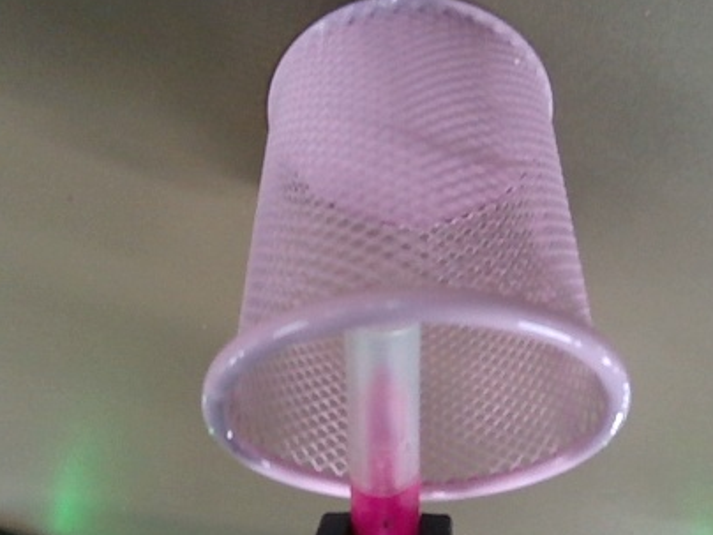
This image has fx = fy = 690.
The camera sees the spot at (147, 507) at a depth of 48.0 cm.
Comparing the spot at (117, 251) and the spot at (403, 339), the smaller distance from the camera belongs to the spot at (403, 339).
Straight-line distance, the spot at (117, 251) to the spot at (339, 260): 15.4 cm.
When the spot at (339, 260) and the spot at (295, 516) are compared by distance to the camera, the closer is the spot at (339, 260).
